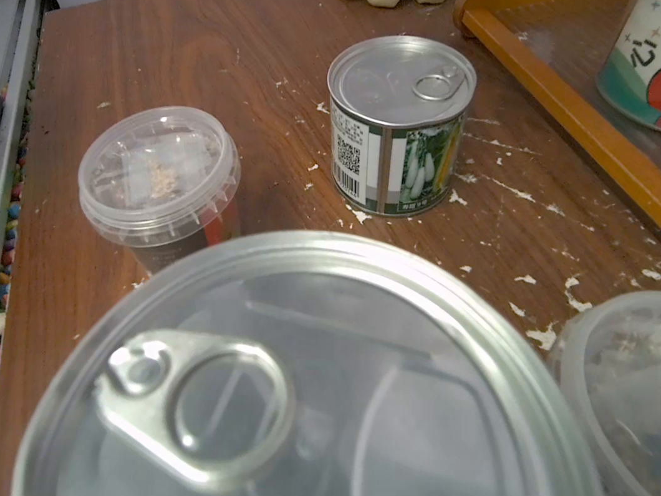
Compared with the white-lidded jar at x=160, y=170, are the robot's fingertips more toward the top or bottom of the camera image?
bottom
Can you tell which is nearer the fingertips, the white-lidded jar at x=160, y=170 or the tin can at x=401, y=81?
the white-lidded jar
